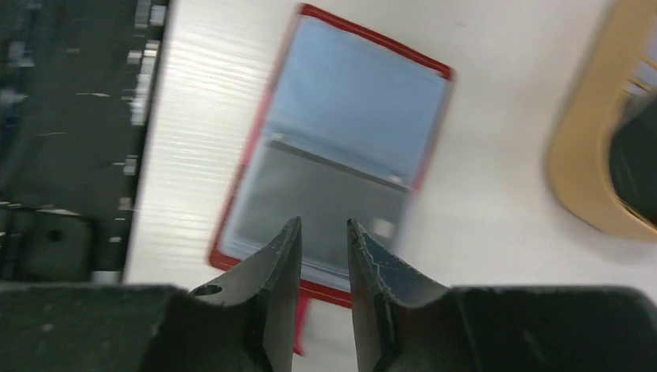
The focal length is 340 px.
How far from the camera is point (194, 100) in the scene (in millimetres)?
188

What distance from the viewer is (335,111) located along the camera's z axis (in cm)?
20.0

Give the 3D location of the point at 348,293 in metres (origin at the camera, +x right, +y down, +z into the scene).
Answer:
(0.011, 0.060, 0.191)

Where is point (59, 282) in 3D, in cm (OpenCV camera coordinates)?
(-13.2, 4.8, 16.7)

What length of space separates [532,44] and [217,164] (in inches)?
8.73

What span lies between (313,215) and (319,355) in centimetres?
8.1

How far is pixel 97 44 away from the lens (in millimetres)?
178

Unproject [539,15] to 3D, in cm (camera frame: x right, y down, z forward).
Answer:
(14.4, -11.7, 23.4)

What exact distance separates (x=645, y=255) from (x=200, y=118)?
31.4 cm

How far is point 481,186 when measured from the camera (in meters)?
0.220

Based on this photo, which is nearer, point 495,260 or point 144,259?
point 144,259

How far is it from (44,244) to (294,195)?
125 millimetres

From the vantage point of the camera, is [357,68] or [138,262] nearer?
[138,262]

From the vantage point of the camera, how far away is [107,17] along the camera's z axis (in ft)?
0.590

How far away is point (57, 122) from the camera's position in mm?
173

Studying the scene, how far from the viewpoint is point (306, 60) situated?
200mm

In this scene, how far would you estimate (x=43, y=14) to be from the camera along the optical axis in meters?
0.173

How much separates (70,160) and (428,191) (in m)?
0.199

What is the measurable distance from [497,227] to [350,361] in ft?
0.407

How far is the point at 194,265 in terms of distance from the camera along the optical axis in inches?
7.28
